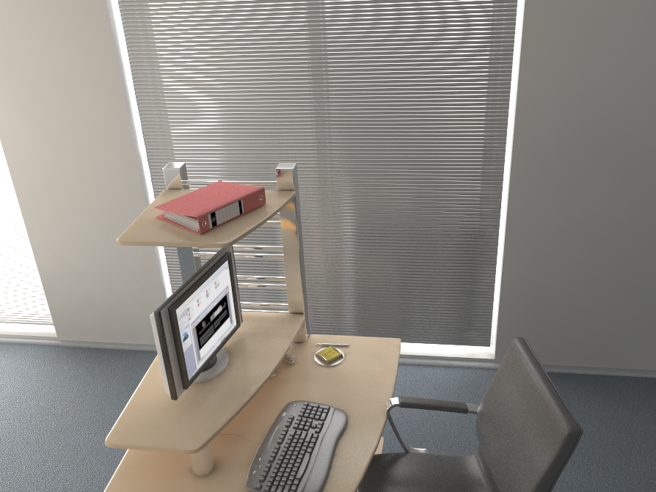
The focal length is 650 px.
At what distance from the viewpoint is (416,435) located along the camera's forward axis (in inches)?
134

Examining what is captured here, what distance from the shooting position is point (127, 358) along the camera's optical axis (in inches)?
162

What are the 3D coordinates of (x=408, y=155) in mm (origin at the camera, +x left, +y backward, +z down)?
(-421, -3416, -477)

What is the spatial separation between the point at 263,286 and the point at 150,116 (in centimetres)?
130

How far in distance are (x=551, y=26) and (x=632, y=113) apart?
0.58 meters

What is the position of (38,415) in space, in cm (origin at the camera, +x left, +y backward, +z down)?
(164, -367, 96)

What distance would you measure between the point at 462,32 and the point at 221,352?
1862 mm

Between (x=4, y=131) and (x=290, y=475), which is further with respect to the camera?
(x=4, y=131)

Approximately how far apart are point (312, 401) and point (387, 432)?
100 cm

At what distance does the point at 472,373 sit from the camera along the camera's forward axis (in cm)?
382

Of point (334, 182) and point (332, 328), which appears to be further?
point (332, 328)

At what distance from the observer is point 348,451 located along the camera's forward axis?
7.64 feet

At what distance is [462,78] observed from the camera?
126 inches

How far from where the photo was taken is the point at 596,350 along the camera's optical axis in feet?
12.2

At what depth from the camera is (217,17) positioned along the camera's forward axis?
3231mm

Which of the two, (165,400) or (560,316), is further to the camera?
(560,316)

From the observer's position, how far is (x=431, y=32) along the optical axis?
123 inches

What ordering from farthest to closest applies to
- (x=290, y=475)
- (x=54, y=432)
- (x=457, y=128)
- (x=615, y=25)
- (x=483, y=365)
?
(x=483, y=365), (x=54, y=432), (x=457, y=128), (x=615, y=25), (x=290, y=475)

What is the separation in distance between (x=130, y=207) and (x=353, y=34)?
1597mm

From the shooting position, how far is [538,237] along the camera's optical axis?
3454 mm

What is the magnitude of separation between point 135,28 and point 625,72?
94.3 inches

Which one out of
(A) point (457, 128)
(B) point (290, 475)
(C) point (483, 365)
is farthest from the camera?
(C) point (483, 365)

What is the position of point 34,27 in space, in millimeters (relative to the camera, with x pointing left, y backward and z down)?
(1503, -3319, -1121)
